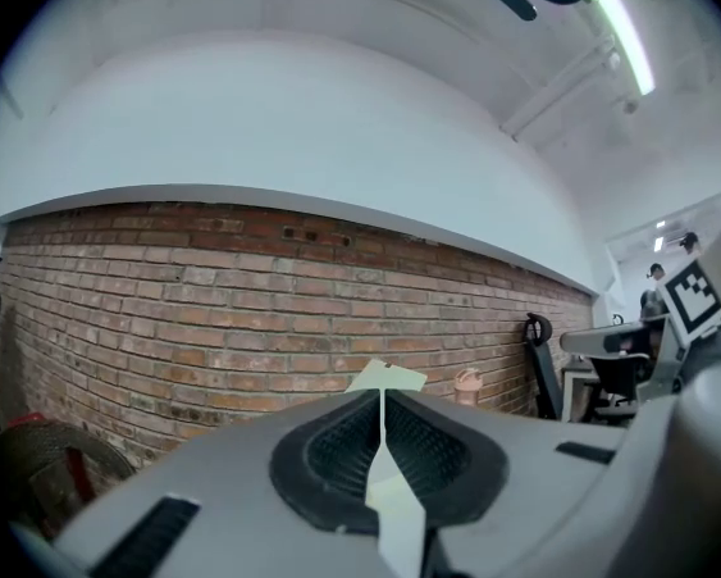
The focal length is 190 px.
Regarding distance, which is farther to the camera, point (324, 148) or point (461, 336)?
point (461, 336)

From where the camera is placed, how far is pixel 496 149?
98.8 centimetres

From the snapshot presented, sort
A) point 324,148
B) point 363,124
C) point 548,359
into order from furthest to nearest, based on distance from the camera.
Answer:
point 548,359, point 363,124, point 324,148

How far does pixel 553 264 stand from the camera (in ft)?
2.93

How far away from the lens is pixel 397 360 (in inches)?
24.46

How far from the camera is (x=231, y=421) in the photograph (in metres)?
0.44

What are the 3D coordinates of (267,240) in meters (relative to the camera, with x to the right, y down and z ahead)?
(-0.304, -0.157, 0.591)

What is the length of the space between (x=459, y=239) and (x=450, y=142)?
58.5cm

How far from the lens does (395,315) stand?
658 millimetres

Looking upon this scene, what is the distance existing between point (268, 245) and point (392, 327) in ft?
1.61

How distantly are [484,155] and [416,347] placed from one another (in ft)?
3.90

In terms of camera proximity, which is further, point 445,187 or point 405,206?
point 445,187

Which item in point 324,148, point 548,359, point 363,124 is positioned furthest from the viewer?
point 548,359

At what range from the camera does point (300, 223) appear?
0.64 m

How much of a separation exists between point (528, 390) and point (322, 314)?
1.18 m

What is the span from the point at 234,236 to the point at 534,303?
1.57m

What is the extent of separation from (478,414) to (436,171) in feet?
2.89

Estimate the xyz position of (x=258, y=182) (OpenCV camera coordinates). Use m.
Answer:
(-0.292, -0.297, 0.477)

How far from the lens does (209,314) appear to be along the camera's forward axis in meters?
0.49

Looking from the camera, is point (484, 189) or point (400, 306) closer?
point (400, 306)

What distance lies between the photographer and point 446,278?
759 mm

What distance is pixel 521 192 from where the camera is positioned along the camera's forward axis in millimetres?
948

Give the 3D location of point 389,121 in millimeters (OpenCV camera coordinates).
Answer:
(116, -756, 698)
